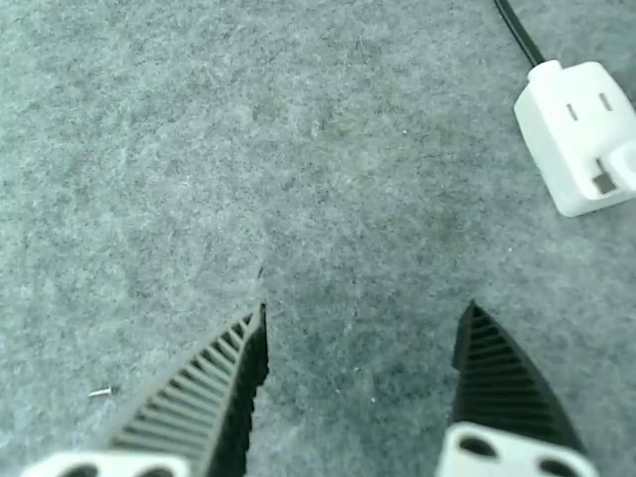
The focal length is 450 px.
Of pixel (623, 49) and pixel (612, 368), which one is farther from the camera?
Pixel (623, 49)

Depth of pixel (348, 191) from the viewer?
Roughly 17.1 centimeters

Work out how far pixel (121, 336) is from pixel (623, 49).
Roughly 22.2 centimeters

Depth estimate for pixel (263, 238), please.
Roughly 16.8 centimeters

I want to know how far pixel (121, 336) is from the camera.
Roughly 16.2 centimeters

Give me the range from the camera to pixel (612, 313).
Roughly 14.7 centimeters

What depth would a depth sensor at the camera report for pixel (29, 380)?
Roughly 15.9 centimeters

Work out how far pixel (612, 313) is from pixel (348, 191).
Roughly 9.8 centimeters

